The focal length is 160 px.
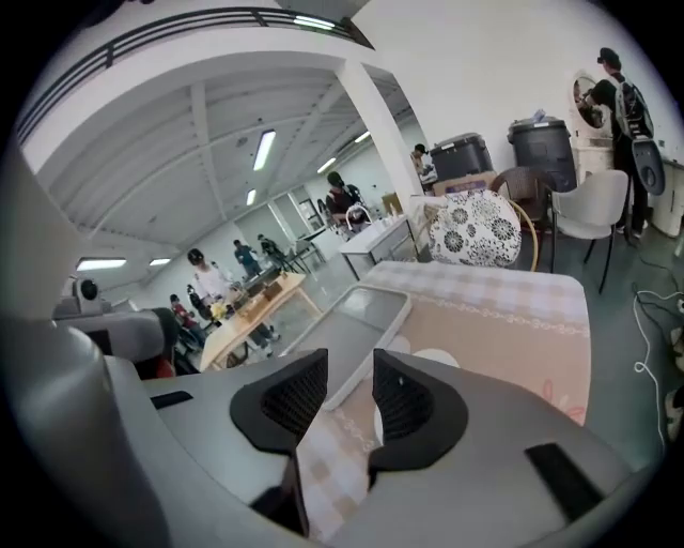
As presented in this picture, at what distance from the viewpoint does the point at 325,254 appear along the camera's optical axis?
13.953 feet

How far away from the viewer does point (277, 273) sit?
315.3cm

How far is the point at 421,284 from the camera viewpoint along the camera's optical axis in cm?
41.0

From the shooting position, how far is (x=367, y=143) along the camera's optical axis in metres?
4.27

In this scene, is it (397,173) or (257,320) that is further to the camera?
(397,173)

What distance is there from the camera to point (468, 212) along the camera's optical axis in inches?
21.95

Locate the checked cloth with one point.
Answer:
(327, 465)

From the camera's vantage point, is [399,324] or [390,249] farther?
[390,249]

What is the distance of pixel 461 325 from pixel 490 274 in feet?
0.54

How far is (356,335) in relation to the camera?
35.8 centimetres

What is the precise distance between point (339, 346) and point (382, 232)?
1184 millimetres

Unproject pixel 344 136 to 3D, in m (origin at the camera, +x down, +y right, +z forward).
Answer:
(-3.645, -0.055, 3.570)

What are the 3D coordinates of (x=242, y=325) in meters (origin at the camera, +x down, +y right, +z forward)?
(0.494, -0.969, 1.302)

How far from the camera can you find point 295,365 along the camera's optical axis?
7.6cm

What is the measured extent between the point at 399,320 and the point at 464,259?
1.605 feet

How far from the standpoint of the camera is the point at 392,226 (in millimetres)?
1424

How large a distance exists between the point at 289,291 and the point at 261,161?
2388mm

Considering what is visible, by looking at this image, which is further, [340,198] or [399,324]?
[340,198]
